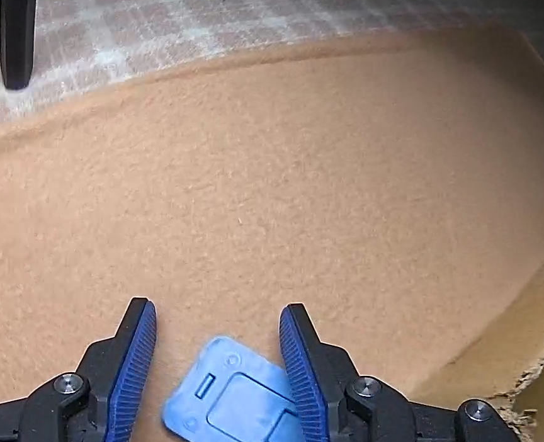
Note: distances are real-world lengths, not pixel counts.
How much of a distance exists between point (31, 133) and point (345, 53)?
156 millimetres

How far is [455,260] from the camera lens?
6.01 inches

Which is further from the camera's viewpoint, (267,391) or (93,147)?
(93,147)

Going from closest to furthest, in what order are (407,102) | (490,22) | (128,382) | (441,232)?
1. (128,382)
2. (441,232)
3. (407,102)
4. (490,22)

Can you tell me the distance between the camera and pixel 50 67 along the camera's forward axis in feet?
0.463

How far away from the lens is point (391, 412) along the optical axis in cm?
6.8

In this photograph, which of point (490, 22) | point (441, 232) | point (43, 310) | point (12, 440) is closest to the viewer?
point (12, 440)

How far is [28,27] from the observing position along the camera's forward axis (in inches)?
5.14

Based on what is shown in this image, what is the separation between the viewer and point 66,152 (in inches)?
4.93

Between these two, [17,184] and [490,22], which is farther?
[490,22]

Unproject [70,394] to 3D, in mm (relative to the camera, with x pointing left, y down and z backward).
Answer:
(38, 35, -63)

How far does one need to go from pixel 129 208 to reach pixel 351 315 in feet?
0.277

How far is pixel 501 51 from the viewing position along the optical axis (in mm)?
255

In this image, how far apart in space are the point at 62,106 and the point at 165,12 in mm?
79

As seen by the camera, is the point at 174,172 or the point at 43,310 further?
the point at 174,172

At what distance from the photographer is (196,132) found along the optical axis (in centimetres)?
14.3

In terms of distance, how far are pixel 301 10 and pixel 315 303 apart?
0.539ft

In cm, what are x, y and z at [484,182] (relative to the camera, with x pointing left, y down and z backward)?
(-11.0, -1.8, -17.8)

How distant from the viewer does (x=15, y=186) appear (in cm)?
11.5

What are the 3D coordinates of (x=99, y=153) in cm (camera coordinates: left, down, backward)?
(6.2, -2.5, -12.9)

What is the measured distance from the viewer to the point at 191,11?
177 mm

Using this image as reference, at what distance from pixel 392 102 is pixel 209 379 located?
0.151m

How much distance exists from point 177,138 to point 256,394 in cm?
9.4
